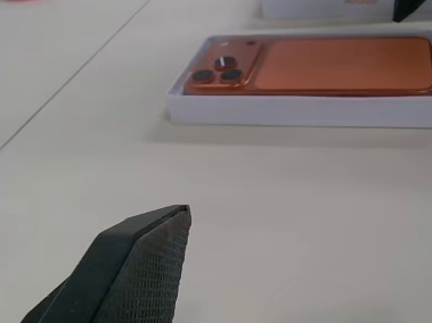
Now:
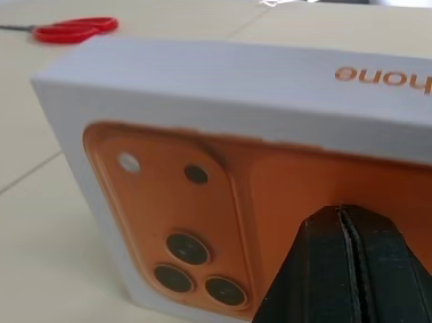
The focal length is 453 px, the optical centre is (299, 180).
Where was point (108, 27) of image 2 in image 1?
out of view
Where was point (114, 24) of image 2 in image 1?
out of view
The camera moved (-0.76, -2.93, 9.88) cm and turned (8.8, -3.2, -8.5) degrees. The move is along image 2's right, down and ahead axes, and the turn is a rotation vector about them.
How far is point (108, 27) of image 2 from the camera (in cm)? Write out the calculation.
In image 1: out of view, so can't triangulate
Estimated depth ≈ 50.2 cm
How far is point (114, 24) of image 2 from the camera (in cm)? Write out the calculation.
In image 1: out of view, so can't triangulate
Estimated depth ≈ 51.0 cm
